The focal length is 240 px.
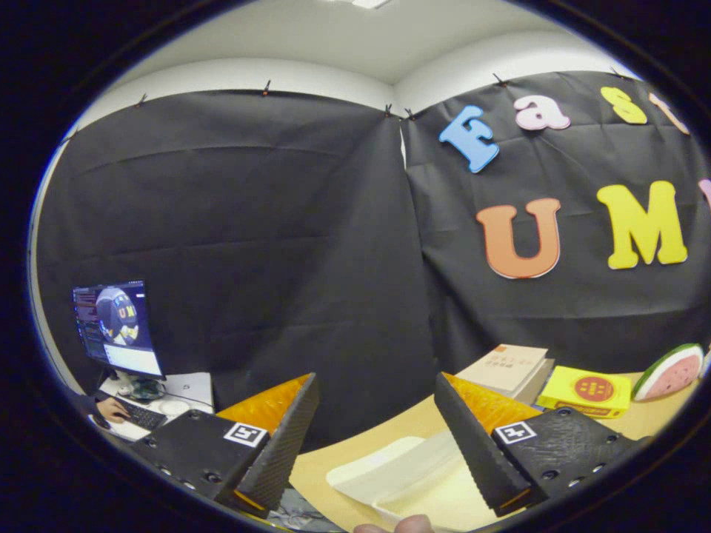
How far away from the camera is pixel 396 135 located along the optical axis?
3.659ft

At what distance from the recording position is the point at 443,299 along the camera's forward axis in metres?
1.023

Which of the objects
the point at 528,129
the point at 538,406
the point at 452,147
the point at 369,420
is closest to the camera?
the point at 538,406

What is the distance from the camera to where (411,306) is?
1.010 metres

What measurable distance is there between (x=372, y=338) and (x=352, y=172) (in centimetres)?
80.3

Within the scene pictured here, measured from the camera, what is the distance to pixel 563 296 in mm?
582

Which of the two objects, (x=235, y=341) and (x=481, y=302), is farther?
(x=481, y=302)

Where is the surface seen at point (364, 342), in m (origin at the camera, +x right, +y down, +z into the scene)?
(0.028, 0.346, 0.907)

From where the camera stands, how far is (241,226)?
754mm

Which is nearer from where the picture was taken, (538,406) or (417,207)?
(538,406)

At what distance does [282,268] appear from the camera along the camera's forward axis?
32.32 inches

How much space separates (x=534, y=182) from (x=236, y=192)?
110.4 cm

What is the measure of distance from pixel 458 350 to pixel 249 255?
95.9 centimetres

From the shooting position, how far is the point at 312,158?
87.4cm

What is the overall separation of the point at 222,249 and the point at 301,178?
0.421 m

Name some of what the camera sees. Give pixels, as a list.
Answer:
- white box [406,474]
- tabletop [650,422]

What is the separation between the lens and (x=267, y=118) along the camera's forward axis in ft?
2.527

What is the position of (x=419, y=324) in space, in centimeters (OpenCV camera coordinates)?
(28.2, 29.9, 101.2)
